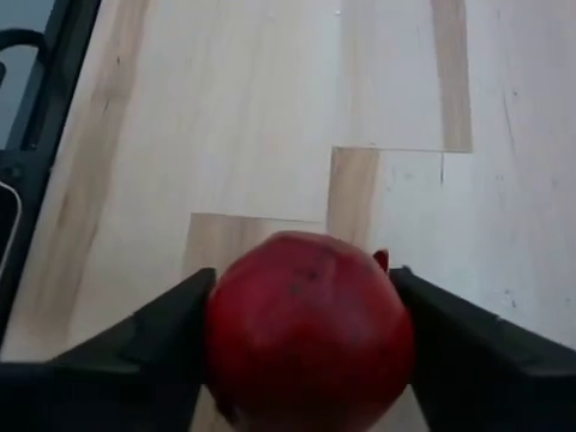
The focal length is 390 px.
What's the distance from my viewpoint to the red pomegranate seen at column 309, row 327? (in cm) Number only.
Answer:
6.9
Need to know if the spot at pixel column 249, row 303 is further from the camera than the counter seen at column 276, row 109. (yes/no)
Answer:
No
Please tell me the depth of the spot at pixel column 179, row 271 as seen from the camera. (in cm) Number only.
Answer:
11.4
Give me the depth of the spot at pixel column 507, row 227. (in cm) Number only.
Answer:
11.2
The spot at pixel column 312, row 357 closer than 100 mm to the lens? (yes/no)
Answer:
Yes
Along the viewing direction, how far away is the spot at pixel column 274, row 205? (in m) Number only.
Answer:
0.118
